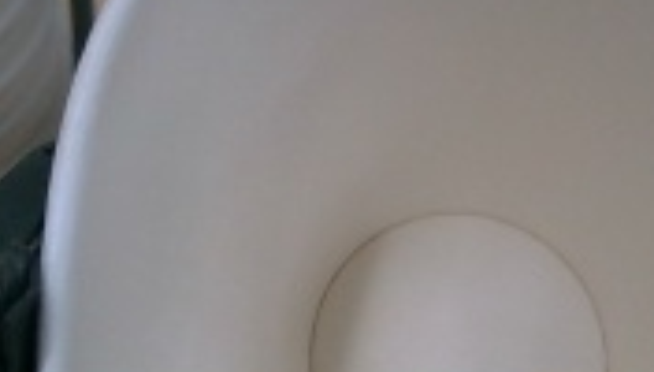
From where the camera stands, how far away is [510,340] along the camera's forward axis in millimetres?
131

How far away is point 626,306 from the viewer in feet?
0.37

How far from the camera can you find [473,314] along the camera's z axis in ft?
0.44

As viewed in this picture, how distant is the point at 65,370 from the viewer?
7.3cm

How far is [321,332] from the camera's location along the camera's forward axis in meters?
0.14

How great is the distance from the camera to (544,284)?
0.13 m

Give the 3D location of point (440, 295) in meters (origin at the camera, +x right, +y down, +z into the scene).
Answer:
(0.020, 0.019, 0.137)

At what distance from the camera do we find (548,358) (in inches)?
5.05

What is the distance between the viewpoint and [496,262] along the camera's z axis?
0.446 feet

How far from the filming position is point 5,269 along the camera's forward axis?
71 mm
